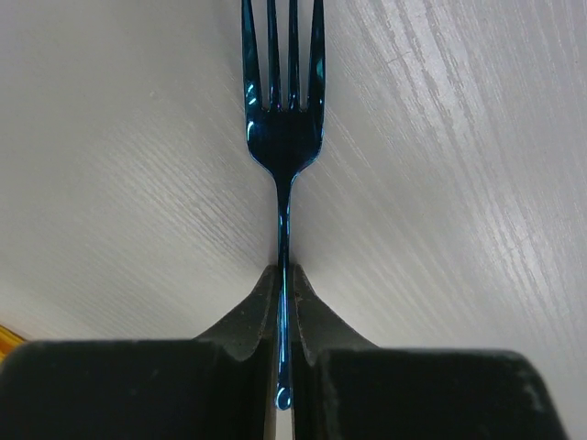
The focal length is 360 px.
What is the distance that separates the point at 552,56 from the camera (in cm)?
10.1

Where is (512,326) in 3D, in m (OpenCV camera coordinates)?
(0.105, 0.050, 0.170)

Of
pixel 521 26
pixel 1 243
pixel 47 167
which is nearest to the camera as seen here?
pixel 521 26

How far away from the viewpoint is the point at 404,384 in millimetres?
32

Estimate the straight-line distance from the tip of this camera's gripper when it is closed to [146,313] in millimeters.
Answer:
71

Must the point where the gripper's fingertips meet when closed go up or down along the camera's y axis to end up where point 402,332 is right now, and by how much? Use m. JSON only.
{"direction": "down", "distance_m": 0.033}

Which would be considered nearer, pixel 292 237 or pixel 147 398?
pixel 147 398

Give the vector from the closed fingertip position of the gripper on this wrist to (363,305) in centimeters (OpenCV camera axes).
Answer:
(3.5, 1.7, 1.3)

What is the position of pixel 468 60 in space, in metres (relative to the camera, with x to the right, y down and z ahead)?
(0.050, -0.047, 0.101)

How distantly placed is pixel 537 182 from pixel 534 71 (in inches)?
1.58

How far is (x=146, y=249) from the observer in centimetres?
14.4

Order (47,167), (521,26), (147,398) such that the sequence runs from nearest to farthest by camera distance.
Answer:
(147,398) < (521,26) < (47,167)

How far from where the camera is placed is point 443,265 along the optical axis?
148mm

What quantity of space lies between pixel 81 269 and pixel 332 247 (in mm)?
106

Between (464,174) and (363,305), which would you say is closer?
(464,174)

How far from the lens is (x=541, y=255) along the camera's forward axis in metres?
0.144

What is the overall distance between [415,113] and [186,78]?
2.75 inches

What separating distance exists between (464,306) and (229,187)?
11.8cm

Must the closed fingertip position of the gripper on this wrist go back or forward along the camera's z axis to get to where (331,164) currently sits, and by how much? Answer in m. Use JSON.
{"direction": "back", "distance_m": 0.028}

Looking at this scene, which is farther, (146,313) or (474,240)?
(146,313)

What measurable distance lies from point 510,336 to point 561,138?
0.343 ft

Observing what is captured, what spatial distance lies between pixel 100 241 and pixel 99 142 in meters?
0.044

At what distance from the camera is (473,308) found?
6.42 inches

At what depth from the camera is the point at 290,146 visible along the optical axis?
11.3 centimetres

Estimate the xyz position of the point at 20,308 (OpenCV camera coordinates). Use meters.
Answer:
(-0.127, 0.040, 0.165)

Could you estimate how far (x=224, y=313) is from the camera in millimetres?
165

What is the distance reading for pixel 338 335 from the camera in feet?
0.264
